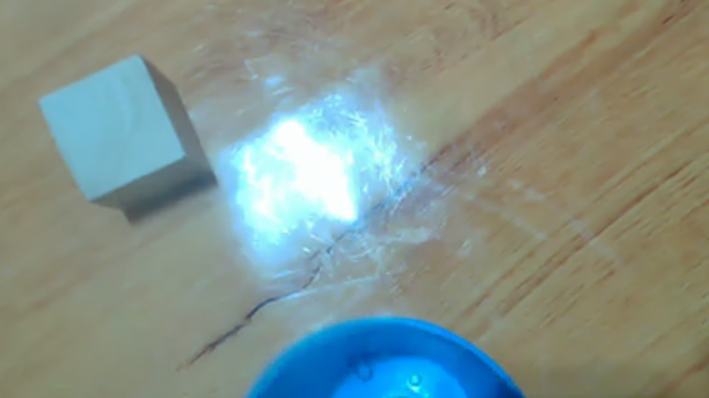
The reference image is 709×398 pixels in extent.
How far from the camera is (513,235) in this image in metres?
0.388

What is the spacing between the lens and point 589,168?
38.9cm

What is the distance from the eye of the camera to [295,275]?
39.1 cm

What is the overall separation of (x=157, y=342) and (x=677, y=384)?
9.67 inches

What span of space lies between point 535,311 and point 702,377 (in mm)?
82

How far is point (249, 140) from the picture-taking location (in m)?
0.398

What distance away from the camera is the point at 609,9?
0.396m

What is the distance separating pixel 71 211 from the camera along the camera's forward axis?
39.8 centimetres

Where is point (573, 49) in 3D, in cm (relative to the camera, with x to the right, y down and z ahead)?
(10.4, -7.1, 39.5)

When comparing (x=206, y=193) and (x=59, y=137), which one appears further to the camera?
(x=206, y=193)

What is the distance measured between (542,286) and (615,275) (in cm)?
3.4

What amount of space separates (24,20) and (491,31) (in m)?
0.227

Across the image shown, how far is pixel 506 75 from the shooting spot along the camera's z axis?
395mm

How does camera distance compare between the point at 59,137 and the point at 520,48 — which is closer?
the point at 59,137

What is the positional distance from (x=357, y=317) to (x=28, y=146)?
0.180 metres

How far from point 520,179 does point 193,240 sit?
159 mm

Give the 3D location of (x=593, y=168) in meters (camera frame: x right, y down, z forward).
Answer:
(0.113, -0.014, 0.389)

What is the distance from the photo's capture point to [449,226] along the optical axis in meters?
0.390

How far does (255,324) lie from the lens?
390 millimetres

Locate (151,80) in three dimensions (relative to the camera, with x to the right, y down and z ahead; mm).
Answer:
(-85, -50, 350)

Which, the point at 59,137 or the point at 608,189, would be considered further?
the point at 608,189
